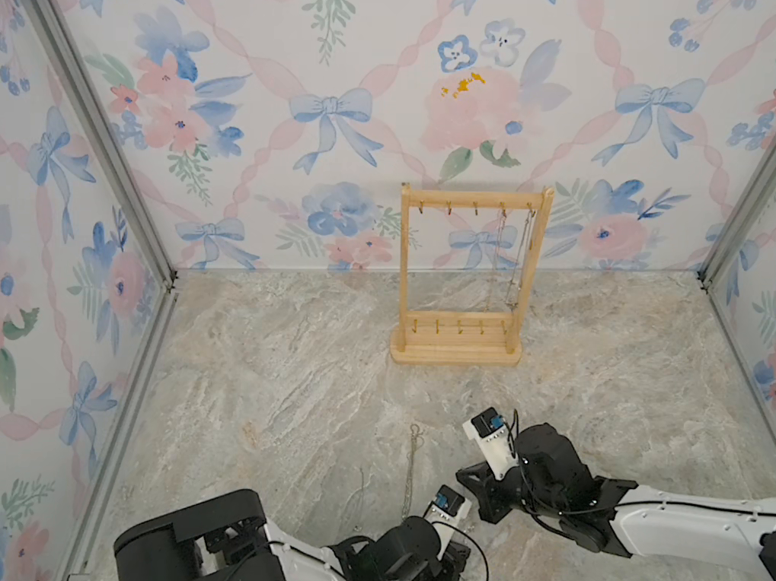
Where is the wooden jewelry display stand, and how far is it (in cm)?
(423, 337), 111.3 cm
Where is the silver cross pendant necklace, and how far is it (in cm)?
(499, 242), 124.3 cm
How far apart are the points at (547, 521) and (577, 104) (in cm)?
70.2
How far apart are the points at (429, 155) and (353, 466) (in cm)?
57.6
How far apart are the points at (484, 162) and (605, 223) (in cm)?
30.3
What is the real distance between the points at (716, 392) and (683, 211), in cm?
36.9
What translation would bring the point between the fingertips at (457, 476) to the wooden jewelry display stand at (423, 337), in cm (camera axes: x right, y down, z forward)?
-4.4, -21.2, 24.0
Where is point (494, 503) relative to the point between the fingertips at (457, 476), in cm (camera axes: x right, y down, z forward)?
4.2, 1.3, -9.8
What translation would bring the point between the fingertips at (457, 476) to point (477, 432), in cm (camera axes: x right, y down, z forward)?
2.1, -8.3, -8.3
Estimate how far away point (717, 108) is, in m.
0.979
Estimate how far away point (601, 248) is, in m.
1.229
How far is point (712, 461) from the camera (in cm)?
96.2
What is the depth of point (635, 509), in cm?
61.7
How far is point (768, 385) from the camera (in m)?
1.082
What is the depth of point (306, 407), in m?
1.027
